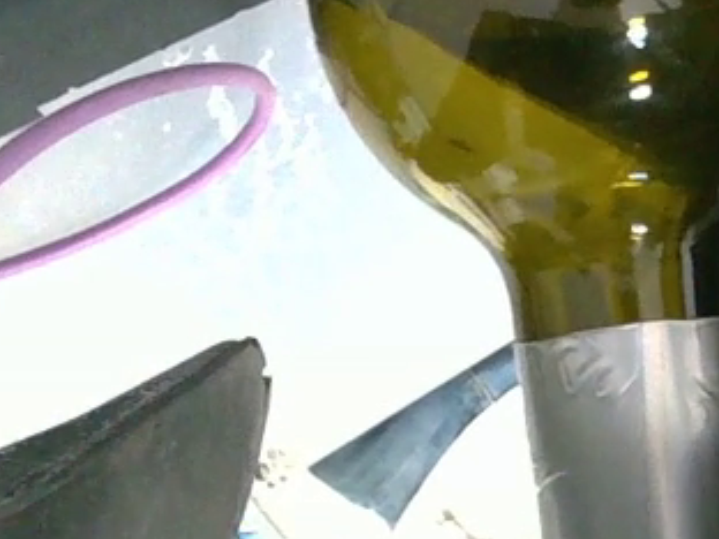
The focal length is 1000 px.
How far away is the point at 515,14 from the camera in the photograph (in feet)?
0.333

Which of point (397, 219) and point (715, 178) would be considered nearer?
point (715, 178)

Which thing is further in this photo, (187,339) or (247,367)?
(187,339)

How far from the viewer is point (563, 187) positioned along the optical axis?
107 mm

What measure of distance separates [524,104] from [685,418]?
4.0 centimetres

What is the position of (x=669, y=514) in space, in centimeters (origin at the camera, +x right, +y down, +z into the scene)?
(3.5, 2.8, 10.8)

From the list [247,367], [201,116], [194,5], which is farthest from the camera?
[201,116]

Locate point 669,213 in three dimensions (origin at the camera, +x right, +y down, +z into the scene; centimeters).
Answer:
(3.4, -0.6, 10.7)

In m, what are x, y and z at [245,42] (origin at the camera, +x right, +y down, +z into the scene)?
(-0.040, -0.084, 0.382)

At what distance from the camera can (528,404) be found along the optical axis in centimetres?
11.9

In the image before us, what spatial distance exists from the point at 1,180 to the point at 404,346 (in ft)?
1.201

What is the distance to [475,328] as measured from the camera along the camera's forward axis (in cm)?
72.5

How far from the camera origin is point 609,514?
0.110m

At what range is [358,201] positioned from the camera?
50.9cm

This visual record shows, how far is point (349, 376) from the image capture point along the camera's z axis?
0.673 metres

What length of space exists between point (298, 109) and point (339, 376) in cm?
27.5

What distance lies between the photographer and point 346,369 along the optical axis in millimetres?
664

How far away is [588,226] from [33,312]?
0.375 m

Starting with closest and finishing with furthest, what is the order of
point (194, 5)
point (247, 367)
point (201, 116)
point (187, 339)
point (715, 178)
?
1. point (715, 178)
2. point (247, 367)
3. point (194, 5)
4. point (201, 116)
5. point (187, 339)

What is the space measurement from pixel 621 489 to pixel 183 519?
52 millimetres

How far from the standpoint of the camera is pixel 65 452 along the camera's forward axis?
0.106 m

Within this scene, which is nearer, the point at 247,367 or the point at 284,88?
the point at 247,367
